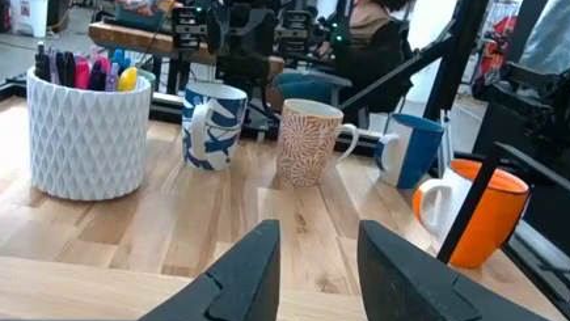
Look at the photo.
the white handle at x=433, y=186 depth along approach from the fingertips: 33.6 cm
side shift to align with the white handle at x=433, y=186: 15.1 cm right
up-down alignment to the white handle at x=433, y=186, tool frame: 12.5 cm down
